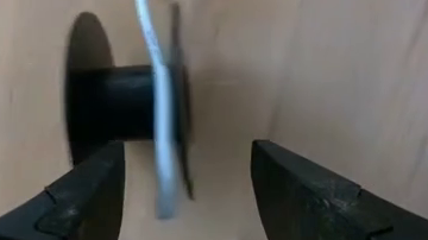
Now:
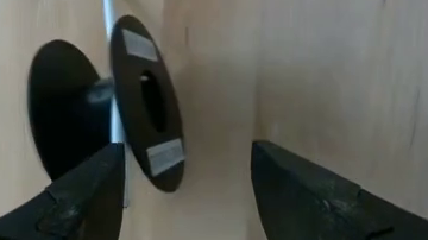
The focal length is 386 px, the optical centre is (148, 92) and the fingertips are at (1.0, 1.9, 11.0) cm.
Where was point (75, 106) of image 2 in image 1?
[98, 90]
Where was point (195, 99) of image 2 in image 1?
[211, 102]
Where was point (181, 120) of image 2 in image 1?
[193, 122]
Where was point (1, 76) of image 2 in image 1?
out of view
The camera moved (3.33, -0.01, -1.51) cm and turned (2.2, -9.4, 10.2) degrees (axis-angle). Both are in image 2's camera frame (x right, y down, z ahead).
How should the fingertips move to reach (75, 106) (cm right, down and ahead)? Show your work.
Same point in image 1: (98, 90)
Lens distortion: small
Corrected for the turn = (98, 90) rotated by (-2.2, 9.4, -10.2) degrees = (163, 108)
Parallax in x = 163 − 75 = 88 px
Pixels from centre = 163 − 148 = 15 px
Depth = (focal length × move right − pixels from centre × move ahead) ÷ parallax = (386 × 3.33 − 15 × (-1.51)) ÷ 88 = (1285.38 − (-22.65)) ÷ 88 = 1308.03 ÷ 88 = 14.9 cm
Right of the camera = (x − centre x) × depth ÷ focal length = (75 − 148) × 14.9 ÷ 386 = -2.8 cm
Down from the camera = (y − centre y) × depth ÷ focal length = (106 − 92) × 14.9 ÷ 386 = 0.5 cm
From the fingertips = (right, down, depth) − fingertips = (-2.8, 0.5, 14.9) − (1.0, 1.9, 11.0) = (-3.8, -1.4, 3.9) cm
Between the fingers? no
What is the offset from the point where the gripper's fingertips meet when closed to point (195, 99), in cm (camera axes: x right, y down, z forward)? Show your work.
Same point in image 1: (211, 102)
Lens distortion: small
Corrected for the turn = (211, 102) rotated by (-2.2, 9.4, -10.2) degrees = (280, 100)
Parallax in x = 280 − 195 = 85 px
Pixels from centre = 280 − 148 = 132 px
Depth = (focal length × move right − pixels from centre × move ahead) ÷ parallax = (386 × 3.33 − 132 × (-1.51)) ÷ 85 = (1285.38 − (-199.32)) ÷ 85 = 1484.7 ÷ 85 = 17.5 cm
Right of the camera = (x − centre x) × depth ÷ focal length = (195 − 148) × 17.5 ÷ 386 = 2.1 cm
Down from the camera = (y − centre y) × depth ÷ focal length = (99 − 92) × 17.5 ÷ 386 = 0.3 cm
From the fingertips = (right, down, depth) − fingertips = (2.1, 0.3, 17.5) − (1.0, 1.9, 11.0) = (1.1, -1.6, 6.5) cm
Between the fingers? no
